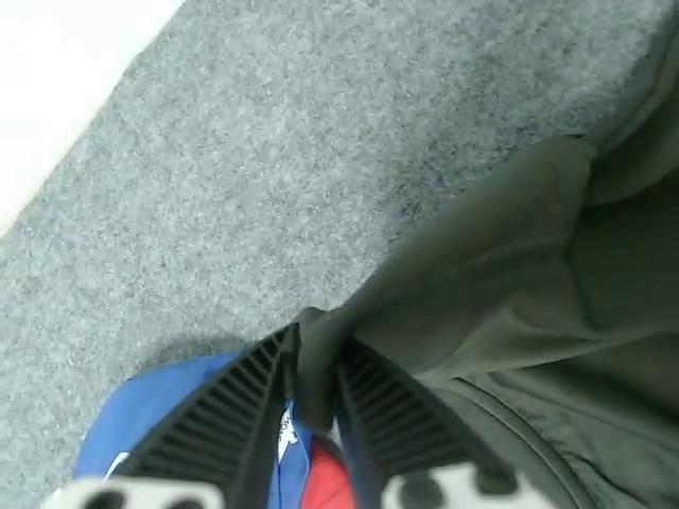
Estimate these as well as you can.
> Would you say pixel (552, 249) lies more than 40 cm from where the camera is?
No
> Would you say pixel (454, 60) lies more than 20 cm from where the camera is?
Yes
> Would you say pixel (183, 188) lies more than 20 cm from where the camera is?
Yes
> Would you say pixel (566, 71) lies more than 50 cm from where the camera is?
No
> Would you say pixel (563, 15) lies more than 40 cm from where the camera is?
No
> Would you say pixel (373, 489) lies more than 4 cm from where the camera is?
Yes
